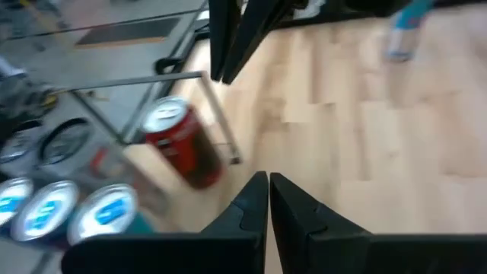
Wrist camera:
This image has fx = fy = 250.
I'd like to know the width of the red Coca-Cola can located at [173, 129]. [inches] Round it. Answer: Close to 2in.
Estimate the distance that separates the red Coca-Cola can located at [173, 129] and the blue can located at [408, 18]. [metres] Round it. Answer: Best guess: 0.42m.
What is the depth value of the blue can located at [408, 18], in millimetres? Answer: 402mm from the camera.
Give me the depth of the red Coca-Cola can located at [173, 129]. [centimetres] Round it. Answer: I'd say 25cm.
